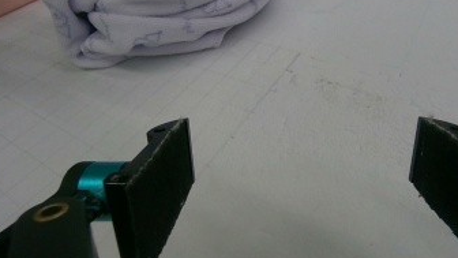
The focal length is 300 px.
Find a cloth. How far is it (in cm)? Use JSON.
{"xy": [153, 8], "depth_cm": 23.2}
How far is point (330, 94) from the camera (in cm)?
21.0
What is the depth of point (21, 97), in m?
0.247
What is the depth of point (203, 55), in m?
0.261
